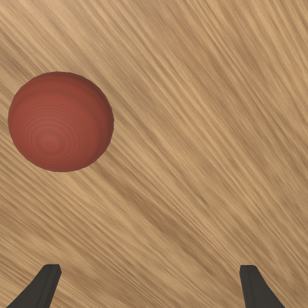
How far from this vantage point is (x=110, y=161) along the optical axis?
0.525 feet

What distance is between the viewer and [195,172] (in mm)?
164

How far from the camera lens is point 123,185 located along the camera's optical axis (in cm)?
16.7

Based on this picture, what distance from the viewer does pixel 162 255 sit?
0.622ft

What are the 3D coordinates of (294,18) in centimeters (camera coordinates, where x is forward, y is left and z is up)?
(13.0, -5.9, 5.7)

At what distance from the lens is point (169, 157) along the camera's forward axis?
0.524 ft

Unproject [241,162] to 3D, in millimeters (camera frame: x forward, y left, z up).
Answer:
(161, -45, -4)

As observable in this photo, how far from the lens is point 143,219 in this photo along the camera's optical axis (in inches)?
6.96

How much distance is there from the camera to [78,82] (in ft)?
0.385

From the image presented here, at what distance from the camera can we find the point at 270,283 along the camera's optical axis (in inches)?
7.97

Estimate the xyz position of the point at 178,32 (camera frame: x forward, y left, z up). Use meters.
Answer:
(0.133, -0.010, 0.051)

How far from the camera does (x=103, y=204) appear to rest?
0.172 meters
